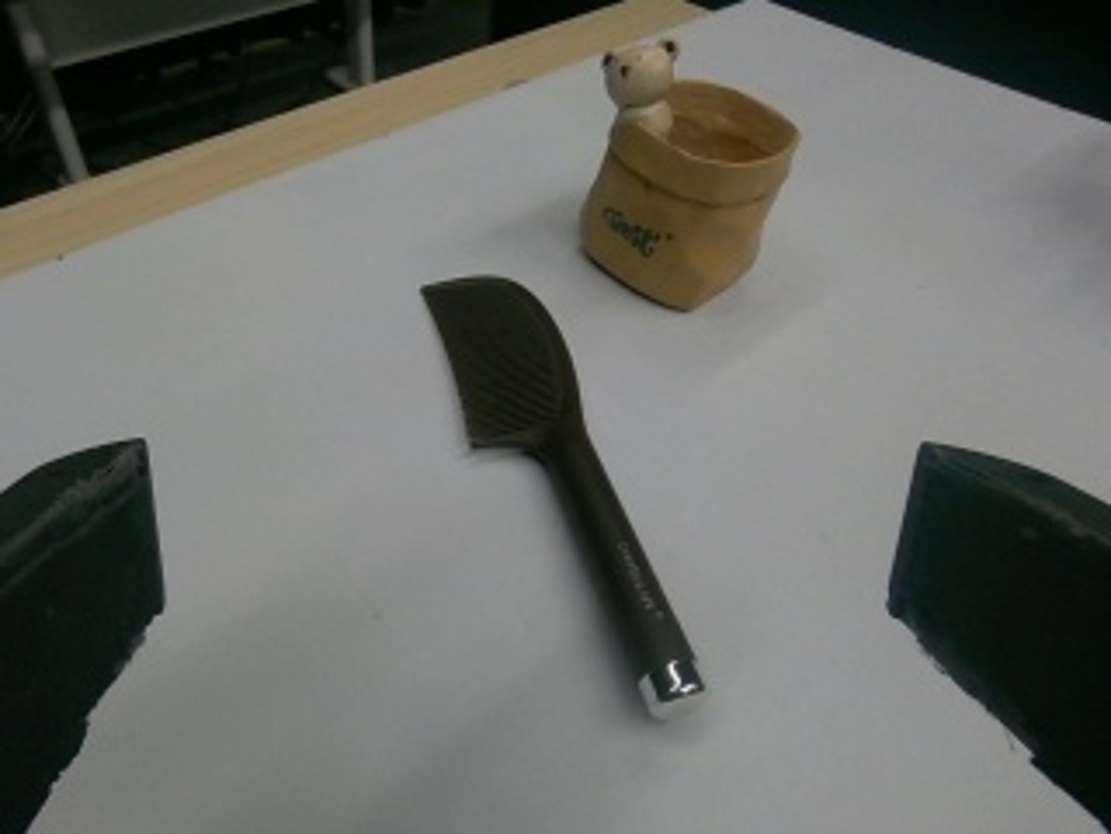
<question>open gripper how much for the small tan pouch-shaped cup? Answer in inches. Return JSON.</question>
<answer>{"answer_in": 2.9}</answer>
